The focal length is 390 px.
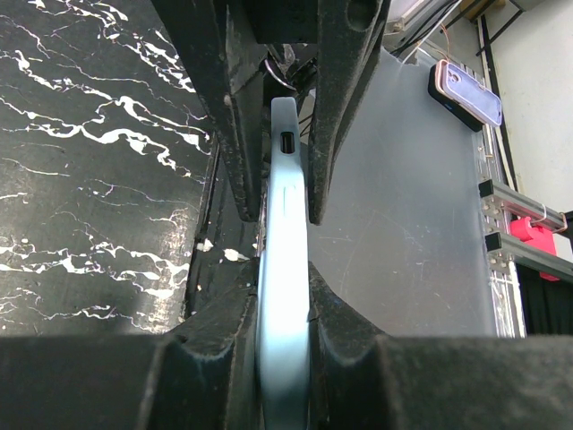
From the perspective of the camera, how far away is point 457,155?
738mm

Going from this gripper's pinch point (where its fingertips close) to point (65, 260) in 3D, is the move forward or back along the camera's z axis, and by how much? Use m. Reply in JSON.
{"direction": "forward", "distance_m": 0.192}

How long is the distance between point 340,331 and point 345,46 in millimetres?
79

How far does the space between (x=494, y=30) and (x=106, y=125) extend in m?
3.278

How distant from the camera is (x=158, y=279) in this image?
1.240 ft

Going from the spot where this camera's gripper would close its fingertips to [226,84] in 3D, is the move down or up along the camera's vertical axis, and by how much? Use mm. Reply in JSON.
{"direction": "up", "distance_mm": 60}

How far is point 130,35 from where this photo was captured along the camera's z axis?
44.9 centimetres

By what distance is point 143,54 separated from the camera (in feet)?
1.477

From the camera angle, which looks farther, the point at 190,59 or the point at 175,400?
the point at 190,59

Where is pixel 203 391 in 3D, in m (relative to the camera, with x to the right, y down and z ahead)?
(-0.010, 0.022, 0.049)

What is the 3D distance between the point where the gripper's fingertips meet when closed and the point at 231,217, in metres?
0.302

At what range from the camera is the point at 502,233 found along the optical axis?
2.262ft

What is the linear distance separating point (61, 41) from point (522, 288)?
2.727ft

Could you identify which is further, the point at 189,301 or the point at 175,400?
the point at 189,301

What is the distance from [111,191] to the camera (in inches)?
15.01

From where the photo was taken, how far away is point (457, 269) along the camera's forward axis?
0.627 metres

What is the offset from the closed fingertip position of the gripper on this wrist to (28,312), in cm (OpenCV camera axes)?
(-21.1, 6.1, 16.6)

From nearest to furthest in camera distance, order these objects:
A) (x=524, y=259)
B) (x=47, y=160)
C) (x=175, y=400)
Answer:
1. (x=175, y=400)
2. (x=47, y=160)
3. (x=524, y=259)

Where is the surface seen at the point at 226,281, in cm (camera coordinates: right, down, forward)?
(-6.5, 7.2, 41.6)

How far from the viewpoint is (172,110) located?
44.6 cm

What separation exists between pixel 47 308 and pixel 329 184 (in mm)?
296

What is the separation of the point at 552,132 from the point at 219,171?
99.73 inches

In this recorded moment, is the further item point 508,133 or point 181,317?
point 508,133

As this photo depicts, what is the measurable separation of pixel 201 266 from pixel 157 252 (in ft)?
0.159

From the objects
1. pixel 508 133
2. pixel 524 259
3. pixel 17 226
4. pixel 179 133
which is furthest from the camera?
pixel 508 133

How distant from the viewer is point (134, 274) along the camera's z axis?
1.206 ft

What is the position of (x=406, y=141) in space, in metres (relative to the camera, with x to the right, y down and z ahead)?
(0.207, -0.127, 0.664)
